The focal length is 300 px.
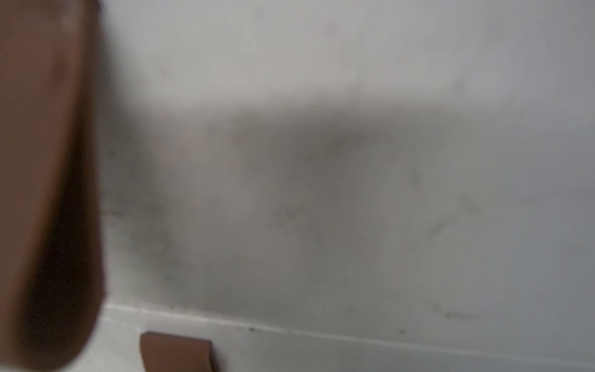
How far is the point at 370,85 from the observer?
1.75 inches

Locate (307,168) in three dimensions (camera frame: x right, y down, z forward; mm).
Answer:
(1, -2, 50)

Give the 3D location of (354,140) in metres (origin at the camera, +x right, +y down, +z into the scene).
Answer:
(0.008, -0.006, 0.048)

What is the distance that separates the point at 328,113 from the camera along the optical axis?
4.6cm

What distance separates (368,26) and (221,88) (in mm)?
21

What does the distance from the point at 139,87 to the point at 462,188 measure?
0.052 metres

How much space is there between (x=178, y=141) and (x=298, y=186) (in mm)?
21

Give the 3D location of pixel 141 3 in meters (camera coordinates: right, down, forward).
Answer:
(-0.021, -0.023, 0.041)

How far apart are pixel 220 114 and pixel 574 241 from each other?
2.53 inches

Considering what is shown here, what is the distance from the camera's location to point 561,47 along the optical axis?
0.143 feet

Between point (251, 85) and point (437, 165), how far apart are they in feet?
0.100

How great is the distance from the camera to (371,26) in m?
0.042

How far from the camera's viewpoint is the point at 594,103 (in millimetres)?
46

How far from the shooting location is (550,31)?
0.043 metres

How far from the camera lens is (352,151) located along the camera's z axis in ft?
0.160

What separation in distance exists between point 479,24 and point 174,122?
43mm

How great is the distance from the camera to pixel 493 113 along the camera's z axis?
0.046 metres

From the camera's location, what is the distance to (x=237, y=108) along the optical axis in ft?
0.150
